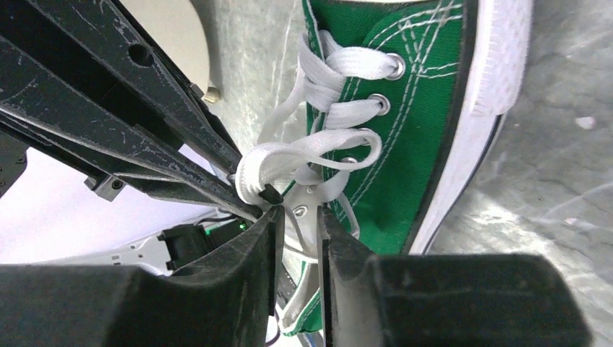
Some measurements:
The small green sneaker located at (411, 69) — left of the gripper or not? no
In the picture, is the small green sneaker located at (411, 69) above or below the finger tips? above
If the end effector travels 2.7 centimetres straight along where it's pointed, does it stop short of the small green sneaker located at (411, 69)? no
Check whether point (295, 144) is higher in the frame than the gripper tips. yes
